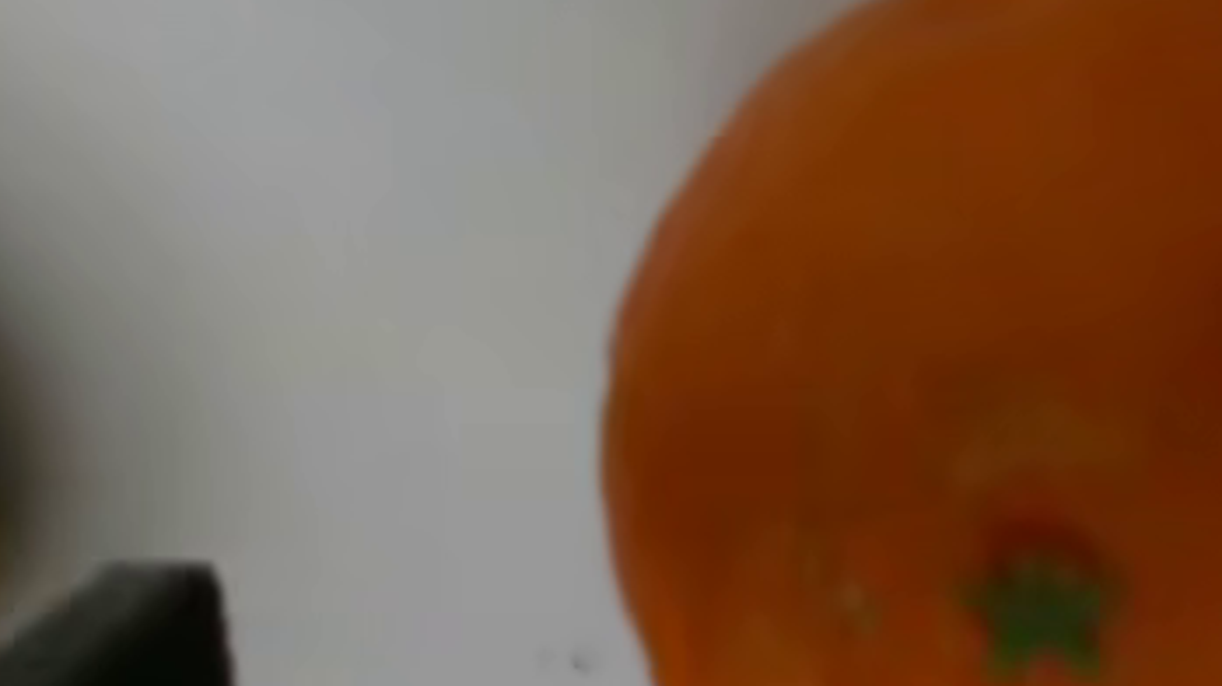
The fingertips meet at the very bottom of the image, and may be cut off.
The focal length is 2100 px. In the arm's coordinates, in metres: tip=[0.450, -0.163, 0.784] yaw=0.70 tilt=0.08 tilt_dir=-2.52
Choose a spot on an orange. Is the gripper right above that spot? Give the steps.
Orange: at (1129, 407)
Going straight down, the gripper lands at: (992, 568)
Gap right in the image ≈ 0.008 m
Gap up in the image ≈ 0.009 m
Image right, in the arm's axes = (cos(yaw), sin(yaw)) = (cos(0.70), sin(0.70)) = (0.765, 0.644)
Image up, in the arm's axes = (-sin(yaw), cos(yaw)) = (-0.644, 0.765)
Move = gap right × image right + gap up × image up = 0.008 × (0.765, 0.644) + 0.009 × (-0.644, 0.765) = (0.000, 0.012) m
Goal = tip + move = (0.450, -0.163) + (0.000, 0.012) = (0.450, -0.151) m
Length of the move = √(0.000² + 0.012²) = 0.012 m
Lined up (within 0.02 m)? 0.012 < 0.02, so yes
